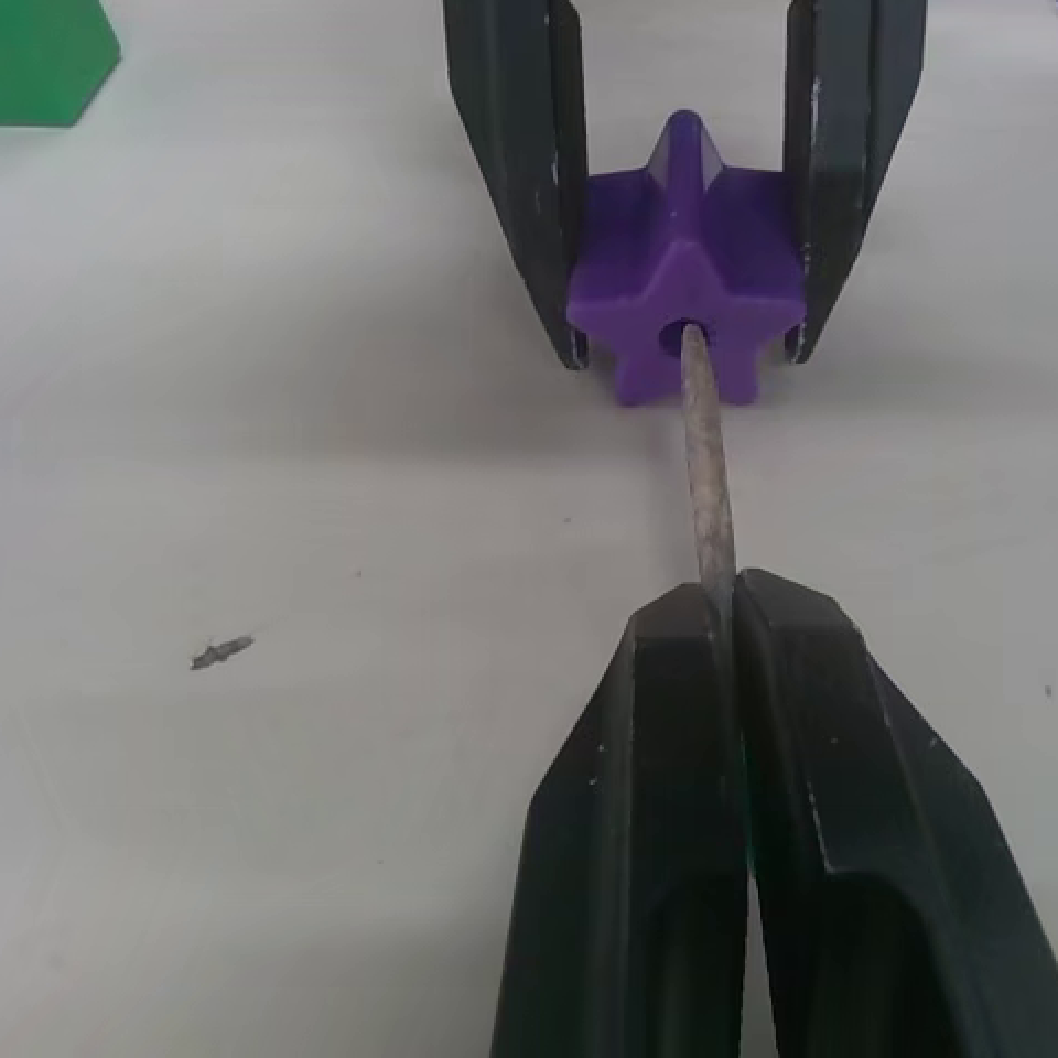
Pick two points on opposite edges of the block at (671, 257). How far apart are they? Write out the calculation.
True size ≈ 2.9 cm
Edges: (580, 257), (799, 257)
Size in pixels = 799 − 580 = 219 px
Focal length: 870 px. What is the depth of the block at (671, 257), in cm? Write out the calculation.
Depth = focal length × true size ÷ size in pixels = 870 × 2.9 ÷ 219 = 11.5 cm
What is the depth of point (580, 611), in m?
0.11
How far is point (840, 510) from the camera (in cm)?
11.9
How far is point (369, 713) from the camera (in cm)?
10.1
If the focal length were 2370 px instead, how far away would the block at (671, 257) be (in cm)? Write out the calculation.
Depth = focal length × true size ÷ size in pixels = 2370 × 2.9 ÷ 219 = 31.4 cm
